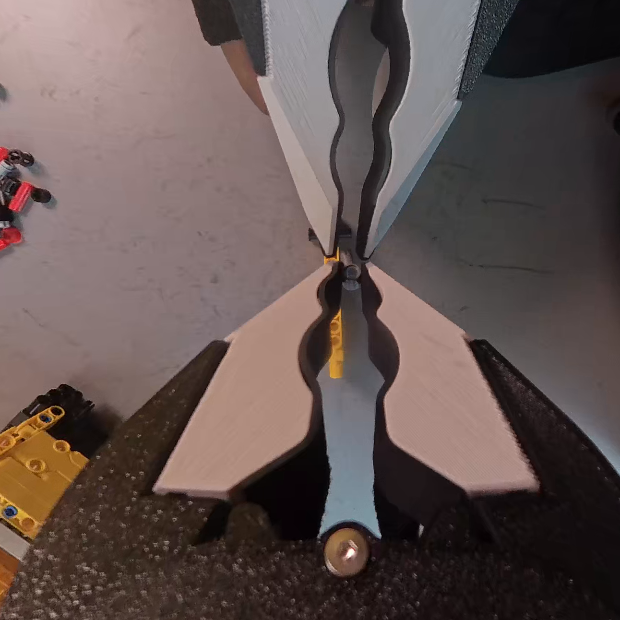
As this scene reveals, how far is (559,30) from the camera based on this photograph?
17.7 cm

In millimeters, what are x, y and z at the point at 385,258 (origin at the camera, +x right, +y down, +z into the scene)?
(45, -30, 218)

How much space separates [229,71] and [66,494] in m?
0.206

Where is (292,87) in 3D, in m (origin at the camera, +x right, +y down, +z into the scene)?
(-0.004, -0.067, 0.116)

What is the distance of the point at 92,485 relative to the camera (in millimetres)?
69

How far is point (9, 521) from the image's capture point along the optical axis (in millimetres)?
171

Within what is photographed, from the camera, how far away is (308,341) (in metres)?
0.098

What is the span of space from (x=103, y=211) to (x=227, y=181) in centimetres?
6.8

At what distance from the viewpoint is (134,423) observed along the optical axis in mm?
80

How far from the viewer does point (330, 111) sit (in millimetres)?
120

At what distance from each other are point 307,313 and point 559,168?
0.193 meters

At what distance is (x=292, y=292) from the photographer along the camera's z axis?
0.381 ft

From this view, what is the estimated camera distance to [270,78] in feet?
0.378

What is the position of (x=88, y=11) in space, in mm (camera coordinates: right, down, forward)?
(-107, -148, 206)

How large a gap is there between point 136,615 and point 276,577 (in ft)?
0.054

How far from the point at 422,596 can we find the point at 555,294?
0.221 meters

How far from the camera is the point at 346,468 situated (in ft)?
0.787
